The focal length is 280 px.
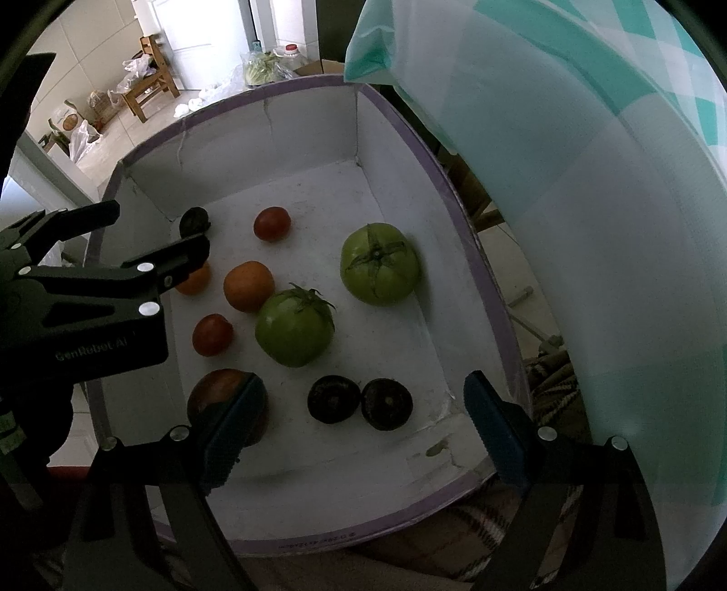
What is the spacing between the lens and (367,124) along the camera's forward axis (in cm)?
21.0

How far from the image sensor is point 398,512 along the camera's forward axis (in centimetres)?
9.6

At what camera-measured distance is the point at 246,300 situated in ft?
0.703

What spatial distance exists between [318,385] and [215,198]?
0.224m

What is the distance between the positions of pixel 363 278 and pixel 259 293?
8.6cm

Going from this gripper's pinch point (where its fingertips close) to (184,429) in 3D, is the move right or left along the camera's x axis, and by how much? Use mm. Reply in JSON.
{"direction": "left", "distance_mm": 60}

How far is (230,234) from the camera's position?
258mm

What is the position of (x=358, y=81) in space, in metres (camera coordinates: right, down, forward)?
(-0.005, -0.133, 0.132)

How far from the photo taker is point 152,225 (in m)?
0.222

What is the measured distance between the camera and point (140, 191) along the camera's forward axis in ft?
0.635

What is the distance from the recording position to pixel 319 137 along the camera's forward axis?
235mm

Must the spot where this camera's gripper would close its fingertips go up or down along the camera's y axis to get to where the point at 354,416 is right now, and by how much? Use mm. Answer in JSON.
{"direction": "down", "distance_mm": 55}

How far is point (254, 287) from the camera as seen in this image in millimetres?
213

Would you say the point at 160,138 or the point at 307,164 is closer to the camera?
the point at 160,138

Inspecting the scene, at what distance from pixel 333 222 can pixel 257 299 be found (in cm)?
10.4

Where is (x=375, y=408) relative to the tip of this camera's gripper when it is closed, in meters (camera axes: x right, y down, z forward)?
(0.006, 0.042, 0.065)

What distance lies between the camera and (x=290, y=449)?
0.202m

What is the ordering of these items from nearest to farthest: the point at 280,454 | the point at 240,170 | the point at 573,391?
the point at 573,391 < the point at 280,454 < the point at 240,170

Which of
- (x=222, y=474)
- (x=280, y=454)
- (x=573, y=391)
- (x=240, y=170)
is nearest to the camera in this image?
(x=222, y=474)

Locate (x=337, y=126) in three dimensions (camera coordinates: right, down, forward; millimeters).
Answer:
(-26, -163, 227)

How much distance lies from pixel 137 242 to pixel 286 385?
0.643 ft

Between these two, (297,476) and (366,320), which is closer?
(297,476)

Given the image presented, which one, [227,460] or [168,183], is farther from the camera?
[168,183]

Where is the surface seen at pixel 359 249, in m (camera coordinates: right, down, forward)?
(-0.005, -0.036, 0.199)

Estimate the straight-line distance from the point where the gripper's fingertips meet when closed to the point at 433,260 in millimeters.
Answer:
96

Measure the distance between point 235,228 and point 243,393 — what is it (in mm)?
218

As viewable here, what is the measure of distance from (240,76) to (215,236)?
1.097 m
